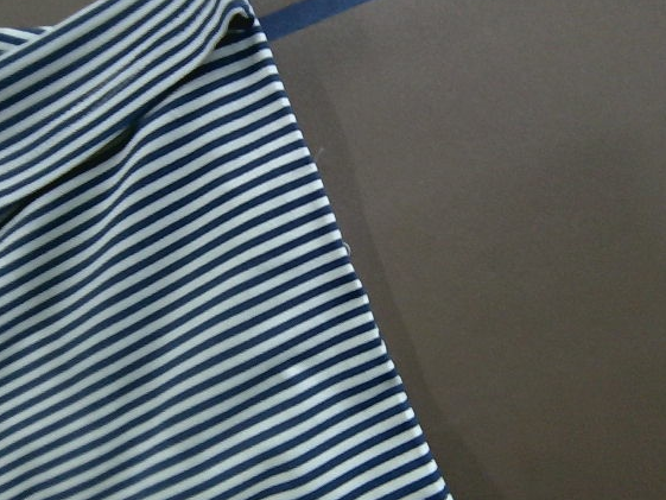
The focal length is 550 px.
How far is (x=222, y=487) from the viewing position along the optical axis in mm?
198

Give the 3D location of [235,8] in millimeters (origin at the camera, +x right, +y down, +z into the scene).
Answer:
(-33, -83, 187)

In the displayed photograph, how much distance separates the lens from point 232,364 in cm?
19.8

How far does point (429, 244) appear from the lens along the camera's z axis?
0.198 metres

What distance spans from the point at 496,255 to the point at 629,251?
0.045 m

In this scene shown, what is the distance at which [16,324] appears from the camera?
0.696 ft

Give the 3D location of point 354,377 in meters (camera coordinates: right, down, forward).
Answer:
(0.008, 0.045, 0.195)

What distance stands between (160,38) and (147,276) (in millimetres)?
86

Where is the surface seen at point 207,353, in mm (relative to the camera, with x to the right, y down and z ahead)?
(-45, 37, 199)

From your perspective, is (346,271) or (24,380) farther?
(24,380)

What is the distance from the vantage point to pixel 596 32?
0.189 metres

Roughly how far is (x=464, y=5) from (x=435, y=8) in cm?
1.1

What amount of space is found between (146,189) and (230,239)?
0.036m

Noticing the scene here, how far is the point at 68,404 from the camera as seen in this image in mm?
211

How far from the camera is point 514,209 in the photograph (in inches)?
7.64

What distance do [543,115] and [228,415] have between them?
15.4cm

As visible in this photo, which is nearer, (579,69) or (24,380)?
(579,69)

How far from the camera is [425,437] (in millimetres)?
201

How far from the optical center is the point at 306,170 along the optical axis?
7.62 inches

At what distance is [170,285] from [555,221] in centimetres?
14.0
